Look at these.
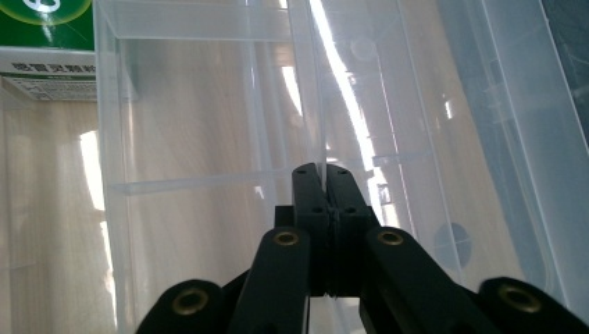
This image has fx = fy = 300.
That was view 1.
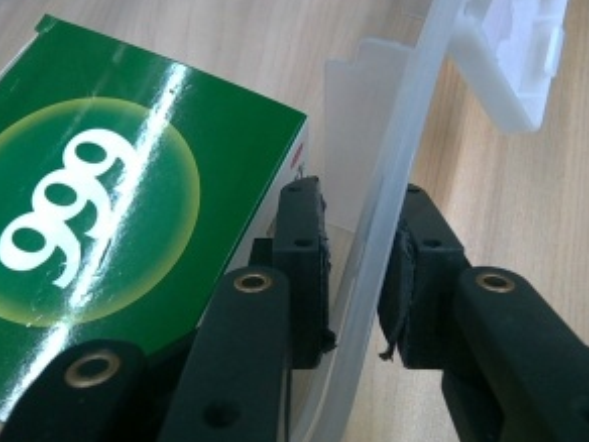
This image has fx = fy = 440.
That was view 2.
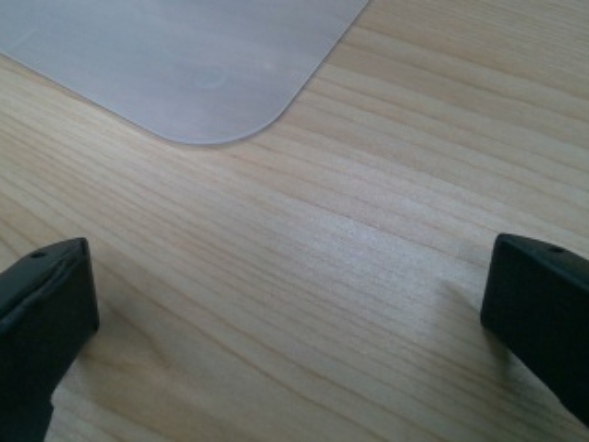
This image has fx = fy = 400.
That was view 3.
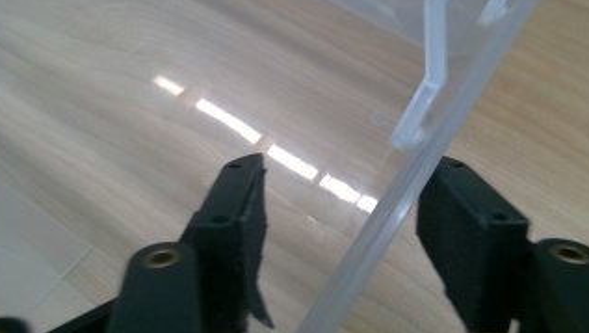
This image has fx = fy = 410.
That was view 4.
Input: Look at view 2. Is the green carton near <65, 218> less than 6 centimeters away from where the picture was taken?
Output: no
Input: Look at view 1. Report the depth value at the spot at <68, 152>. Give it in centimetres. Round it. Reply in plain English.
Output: I'd estimate 24 centimeters.
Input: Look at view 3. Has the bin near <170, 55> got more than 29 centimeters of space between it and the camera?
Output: no
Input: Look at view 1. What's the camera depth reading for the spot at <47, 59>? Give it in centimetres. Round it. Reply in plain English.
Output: 19 centimeters.
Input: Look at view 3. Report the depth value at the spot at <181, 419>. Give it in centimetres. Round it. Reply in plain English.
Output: Roughly 9 centimeters from the viewpoint.
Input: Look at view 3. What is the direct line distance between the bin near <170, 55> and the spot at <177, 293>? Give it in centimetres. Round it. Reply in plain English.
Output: Around 9 centimeters.
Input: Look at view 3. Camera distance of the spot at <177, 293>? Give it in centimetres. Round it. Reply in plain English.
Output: About 10 centimeters from the camera.
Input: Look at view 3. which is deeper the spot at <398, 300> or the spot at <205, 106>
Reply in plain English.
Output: The spot at <205, 106>, by depth.
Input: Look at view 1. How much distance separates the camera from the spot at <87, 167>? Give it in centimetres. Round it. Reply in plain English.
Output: I'd estimate 24 centimeters.
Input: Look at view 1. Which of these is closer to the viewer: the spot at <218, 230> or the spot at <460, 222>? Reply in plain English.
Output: The spot at <218, 230>, it seems.
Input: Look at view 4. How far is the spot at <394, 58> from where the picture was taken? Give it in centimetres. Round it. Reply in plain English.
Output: Estimated at 23 centimeters.
